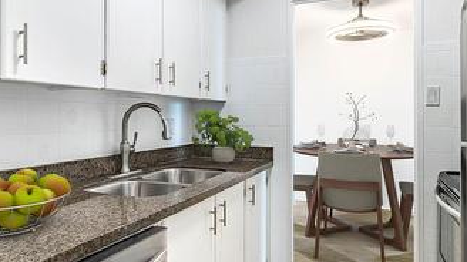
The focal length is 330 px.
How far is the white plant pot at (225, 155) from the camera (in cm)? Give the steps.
Edge pixels: (211, 154), (236, 154)
Actual size ~ 16.8 cm
Size in pixels = 236 - 211 = 25 px
Depth = focal length * actual size / size in pixels = 330 * 16.8 / 25 = 221.8 cm
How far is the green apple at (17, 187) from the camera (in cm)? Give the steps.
Edge pixels: (9, 192), (26, 183)
Actual size ~ 5.1 cm
Size in pixels = sqrt((26 - 9)**2 + (192 - 183)**2) = 19 px
Depth = focal length * actual size / size in pixels = 330 * 5.1 / 19 = 88.6 cm
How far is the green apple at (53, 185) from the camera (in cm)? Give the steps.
Edge pixels: (43, 175), (69, 192)
Actual size ~ 9.4 cm
Size in pixels = sqrt((69 - 43)**2 + (192 - 175)**2) = 31 px
Depth = focal length * actual size / size in pixels = 330 * 9.4 / 31 = 100.1 cm
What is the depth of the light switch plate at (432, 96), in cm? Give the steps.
Edge pixels: (432, 85), (432, 107)
Actual size ~ 13.3 cm
Size in pixels = 107 - 85 = 22 px
Depth = focal length * actual size / size in pixels = 330 * 13.3 / 22 = 199.5 cm
